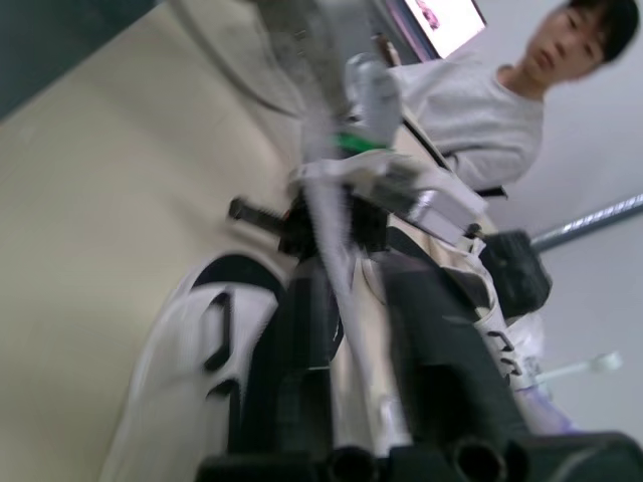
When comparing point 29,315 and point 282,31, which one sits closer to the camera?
point 29,315

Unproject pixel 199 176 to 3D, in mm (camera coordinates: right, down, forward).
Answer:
(-73, -41, 230)

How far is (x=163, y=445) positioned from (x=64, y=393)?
0.040 metres

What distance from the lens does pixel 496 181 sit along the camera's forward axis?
1003 mm

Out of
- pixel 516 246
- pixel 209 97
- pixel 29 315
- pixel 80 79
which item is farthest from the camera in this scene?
pixel 516 246

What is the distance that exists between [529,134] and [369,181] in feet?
3.227

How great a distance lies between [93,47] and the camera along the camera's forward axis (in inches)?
8.21

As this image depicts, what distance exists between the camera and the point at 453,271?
1.426 ft

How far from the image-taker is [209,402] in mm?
154

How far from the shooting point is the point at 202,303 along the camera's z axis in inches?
7.04

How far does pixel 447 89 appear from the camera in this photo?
102.1 cm

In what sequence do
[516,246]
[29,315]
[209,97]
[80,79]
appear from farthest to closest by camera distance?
1. [516,246]
2. [209,97]
3. [80,79]
4. [29,315]

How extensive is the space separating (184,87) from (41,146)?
0.108 meters

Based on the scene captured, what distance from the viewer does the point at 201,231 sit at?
216 millimetres

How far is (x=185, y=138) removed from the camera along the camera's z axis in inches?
9.23

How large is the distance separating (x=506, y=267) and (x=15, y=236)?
62.0cm

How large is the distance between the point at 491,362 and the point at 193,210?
0.182 metres

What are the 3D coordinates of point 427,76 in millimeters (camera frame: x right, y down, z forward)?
(283, -457, 1048)

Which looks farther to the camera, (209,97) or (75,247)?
(209,97)

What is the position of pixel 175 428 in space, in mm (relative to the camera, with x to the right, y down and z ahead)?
(-57, 70, 149)

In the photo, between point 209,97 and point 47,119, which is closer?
point 47,119

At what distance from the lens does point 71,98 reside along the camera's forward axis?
185 millimetres

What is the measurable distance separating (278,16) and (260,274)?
16.0 centimetres
